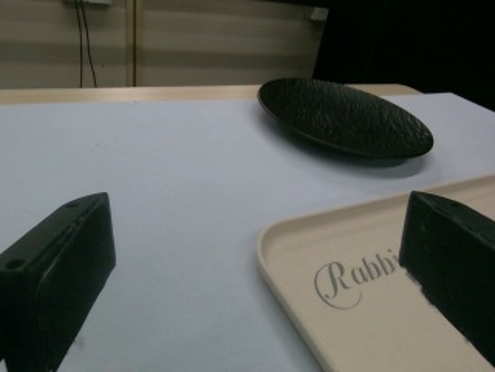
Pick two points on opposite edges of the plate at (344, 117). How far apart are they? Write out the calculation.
Actual size ≈ 20.1 cm
Opposite edges: (258, 91), (431, 149)
Size in the image = sqrt((431 - 258)^2 + (149 - 91)^2) = 182 px
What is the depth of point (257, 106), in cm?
42.6
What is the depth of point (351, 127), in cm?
39.8
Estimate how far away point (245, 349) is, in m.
0.164
